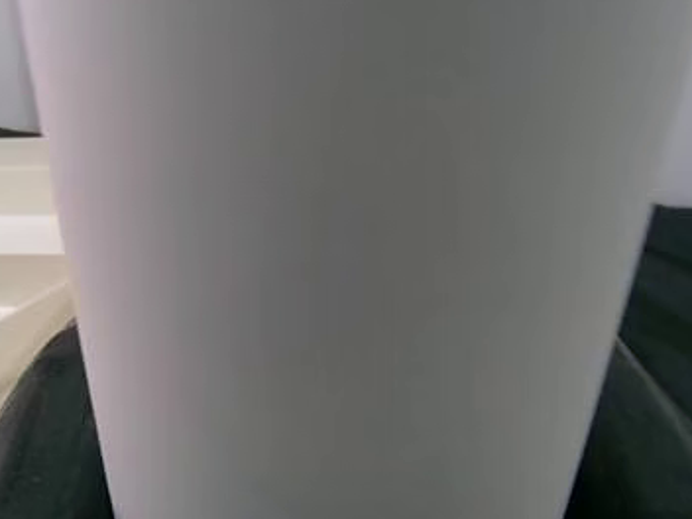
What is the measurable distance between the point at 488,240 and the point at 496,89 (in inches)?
0.40

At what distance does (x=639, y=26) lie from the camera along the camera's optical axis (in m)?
0.05

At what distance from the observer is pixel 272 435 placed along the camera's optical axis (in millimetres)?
53

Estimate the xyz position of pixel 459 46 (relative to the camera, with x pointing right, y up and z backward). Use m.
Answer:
(0.006, 0.012, -0.046)

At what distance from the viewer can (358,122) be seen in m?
0.05

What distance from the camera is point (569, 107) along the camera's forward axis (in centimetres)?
5.0

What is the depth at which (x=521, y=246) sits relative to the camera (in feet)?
0.18

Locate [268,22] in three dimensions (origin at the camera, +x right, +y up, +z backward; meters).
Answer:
(-0.004, 0.013, -0.044)

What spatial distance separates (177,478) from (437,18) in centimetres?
3.4

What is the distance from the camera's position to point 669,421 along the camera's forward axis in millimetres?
68

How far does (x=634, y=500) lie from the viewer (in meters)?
0.06

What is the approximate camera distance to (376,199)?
50 mm

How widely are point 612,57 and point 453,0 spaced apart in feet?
0.04

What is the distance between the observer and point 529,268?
5.6 centimetres

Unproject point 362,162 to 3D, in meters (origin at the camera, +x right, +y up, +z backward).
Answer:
(0.001, 0.006, -0.048)

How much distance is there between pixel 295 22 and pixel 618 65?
2.0 cm
